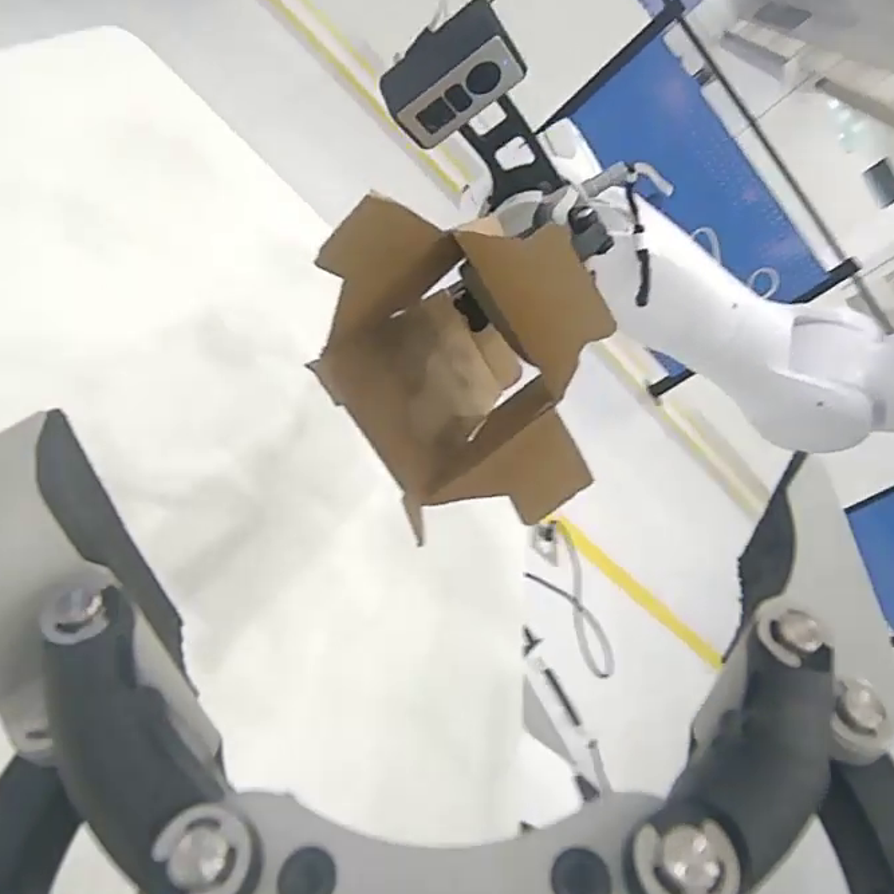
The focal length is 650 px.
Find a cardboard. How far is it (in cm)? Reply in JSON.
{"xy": [422, 385], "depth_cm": 31.1}
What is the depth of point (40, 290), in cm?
37.0
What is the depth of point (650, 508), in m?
2.680
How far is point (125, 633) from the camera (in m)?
0.073
